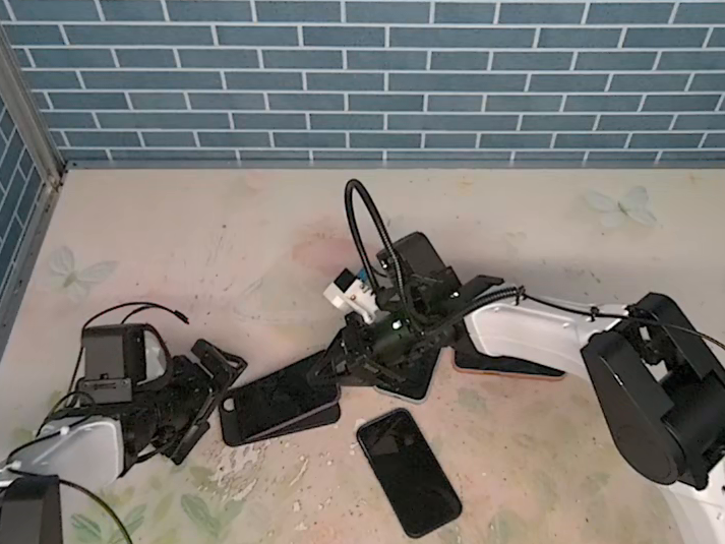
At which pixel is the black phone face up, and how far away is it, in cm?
(413, 483), 89.2 cm
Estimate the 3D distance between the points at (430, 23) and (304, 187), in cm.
33.5
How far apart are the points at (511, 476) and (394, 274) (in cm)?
29.3
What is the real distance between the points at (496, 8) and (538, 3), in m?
0.058
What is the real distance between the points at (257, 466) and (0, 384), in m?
0.371
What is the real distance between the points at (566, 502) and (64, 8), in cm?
92.9
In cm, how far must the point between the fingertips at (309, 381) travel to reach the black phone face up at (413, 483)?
17.4
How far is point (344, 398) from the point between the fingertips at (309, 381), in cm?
7.2
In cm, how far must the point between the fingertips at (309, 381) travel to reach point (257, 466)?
12.0
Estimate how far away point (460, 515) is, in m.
0.872
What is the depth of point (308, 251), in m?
1.131
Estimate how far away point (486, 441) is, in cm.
93.7
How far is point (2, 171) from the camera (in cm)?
113.1
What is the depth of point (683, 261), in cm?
112.4
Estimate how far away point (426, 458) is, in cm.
91.4
